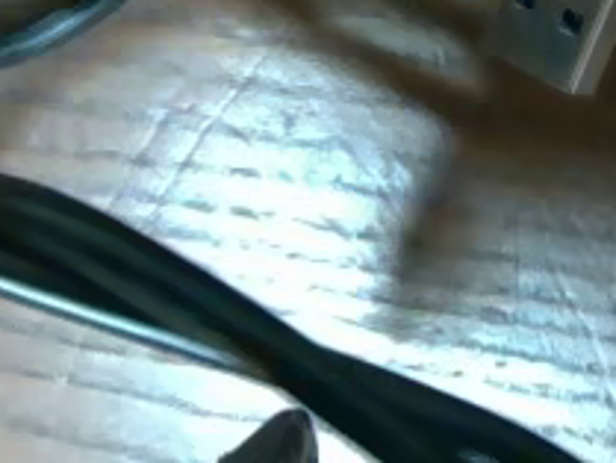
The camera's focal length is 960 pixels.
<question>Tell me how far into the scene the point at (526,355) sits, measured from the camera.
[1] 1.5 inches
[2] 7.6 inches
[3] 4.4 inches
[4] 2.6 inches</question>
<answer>[3]</answer>
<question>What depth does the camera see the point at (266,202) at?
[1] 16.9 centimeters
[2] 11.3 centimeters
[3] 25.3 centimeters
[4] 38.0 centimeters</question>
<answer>[2]</answer>
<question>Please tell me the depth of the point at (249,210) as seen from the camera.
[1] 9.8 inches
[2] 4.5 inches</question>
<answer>[2]</answer>
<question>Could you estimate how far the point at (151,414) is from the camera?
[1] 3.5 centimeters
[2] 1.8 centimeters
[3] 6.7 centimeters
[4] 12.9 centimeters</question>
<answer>[4]</answer>
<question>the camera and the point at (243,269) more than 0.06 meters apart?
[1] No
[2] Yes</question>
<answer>[2]</answer>
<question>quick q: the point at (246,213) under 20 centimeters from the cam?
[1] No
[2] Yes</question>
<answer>[2]</answer>
